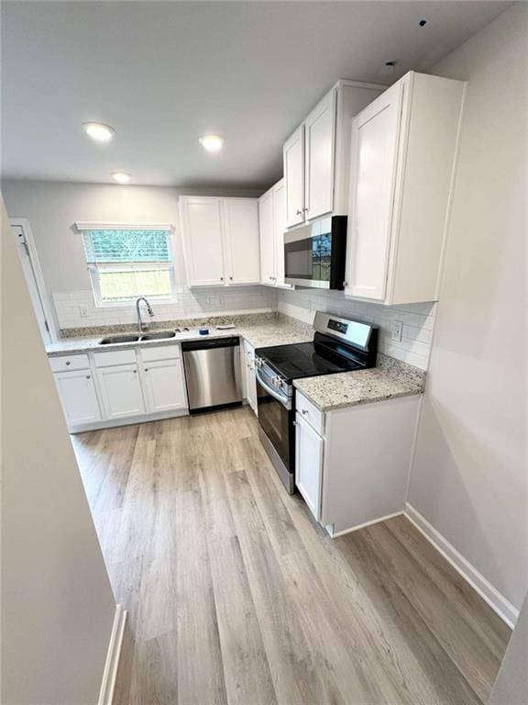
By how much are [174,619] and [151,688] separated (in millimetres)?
237

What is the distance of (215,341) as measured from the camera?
3.06m

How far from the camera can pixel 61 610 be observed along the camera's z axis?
838 mm

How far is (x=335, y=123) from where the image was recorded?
58.1 inches

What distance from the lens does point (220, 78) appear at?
1365 mm

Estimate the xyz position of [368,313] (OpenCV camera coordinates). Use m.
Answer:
(0.74, -0.28, 1.95)

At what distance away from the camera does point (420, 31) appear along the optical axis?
1123mm

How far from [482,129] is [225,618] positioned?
247 centimetres

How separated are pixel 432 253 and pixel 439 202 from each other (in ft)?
0.76

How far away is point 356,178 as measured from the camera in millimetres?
1478

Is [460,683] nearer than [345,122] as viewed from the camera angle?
Yes

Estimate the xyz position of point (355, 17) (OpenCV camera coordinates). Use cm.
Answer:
(35, -127, 104)

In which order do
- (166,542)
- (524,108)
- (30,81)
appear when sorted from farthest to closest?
(166,542)
(30,81)
(524,108)

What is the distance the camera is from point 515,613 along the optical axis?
124 cm

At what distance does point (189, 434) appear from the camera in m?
2.85

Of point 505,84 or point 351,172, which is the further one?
point 351,172

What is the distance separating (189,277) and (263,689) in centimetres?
307

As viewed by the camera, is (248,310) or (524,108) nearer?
(524,108)

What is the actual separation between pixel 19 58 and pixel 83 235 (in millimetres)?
2021

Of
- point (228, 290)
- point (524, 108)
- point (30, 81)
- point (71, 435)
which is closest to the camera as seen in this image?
point (524, 108)

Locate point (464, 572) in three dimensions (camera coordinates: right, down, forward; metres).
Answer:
(1.06, 1.16, 1.46)

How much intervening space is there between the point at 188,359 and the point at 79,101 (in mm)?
2097

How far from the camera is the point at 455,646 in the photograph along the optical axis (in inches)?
47.0
